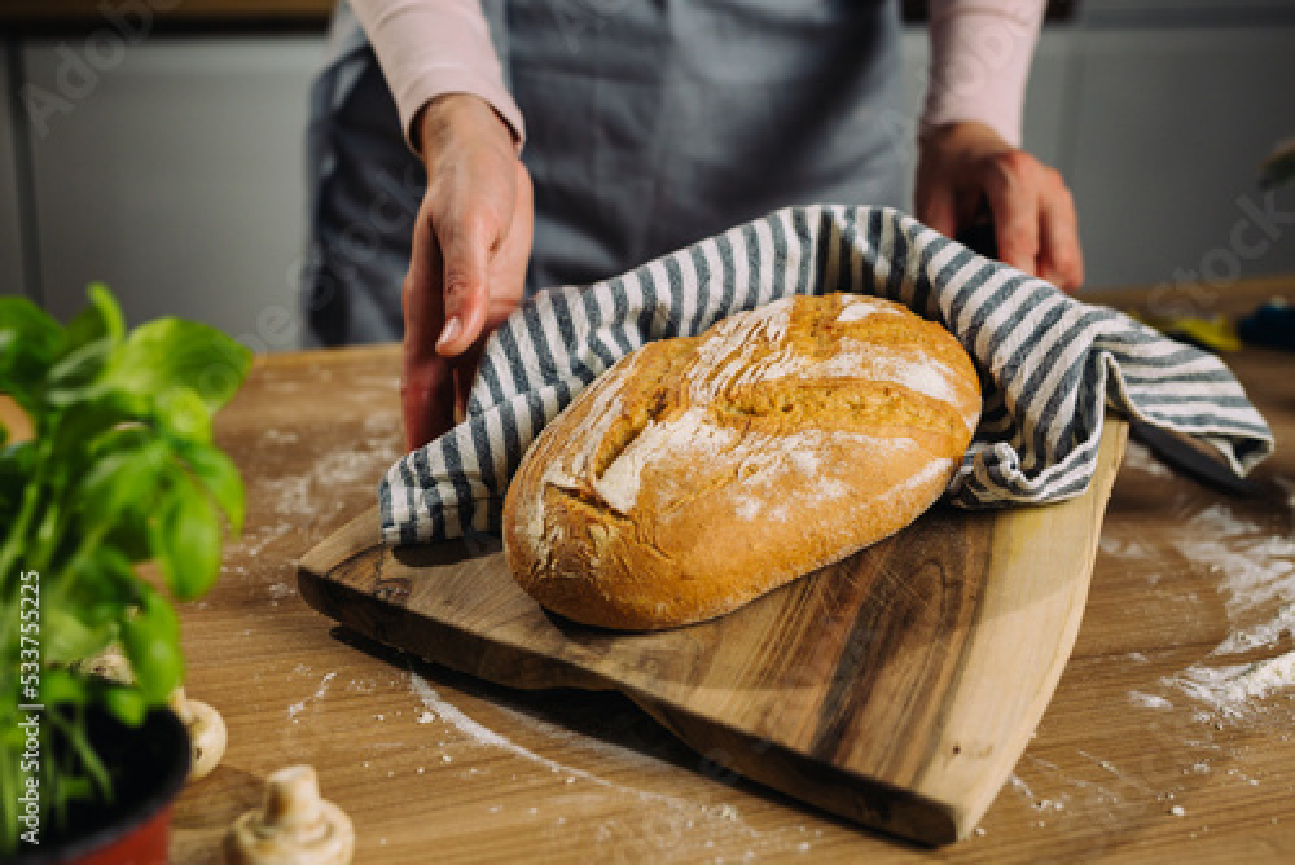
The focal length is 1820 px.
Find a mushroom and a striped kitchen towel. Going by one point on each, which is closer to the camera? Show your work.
Mushroom: at (200, 734), depth ≈ 82.0 cm
Striped kitchen towel: at (837, 255), depth ≈ 110.3 cm
Depths: 82.0 < 110.3
Answer: mushroom
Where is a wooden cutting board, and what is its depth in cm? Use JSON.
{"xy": [796, 661], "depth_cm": 87.2}
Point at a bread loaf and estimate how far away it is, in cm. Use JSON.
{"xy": [739, 462], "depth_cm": 91.5}
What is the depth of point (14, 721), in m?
0.671
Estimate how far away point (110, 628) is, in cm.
68.1
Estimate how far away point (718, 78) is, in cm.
146.3
